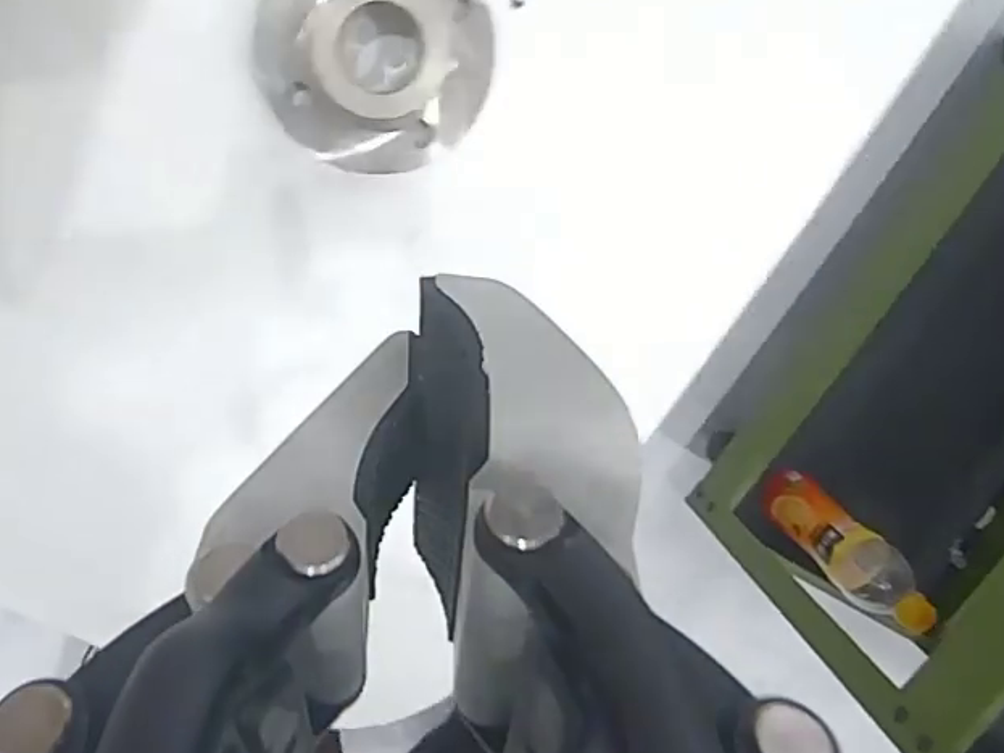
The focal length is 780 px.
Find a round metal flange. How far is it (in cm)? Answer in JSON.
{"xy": [374, 28], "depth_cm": 16.7}
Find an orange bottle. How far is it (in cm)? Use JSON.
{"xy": [854, 560], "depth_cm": 73.1}
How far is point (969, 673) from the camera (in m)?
0.506
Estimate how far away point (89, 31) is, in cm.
17.6
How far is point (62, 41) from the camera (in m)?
0.176
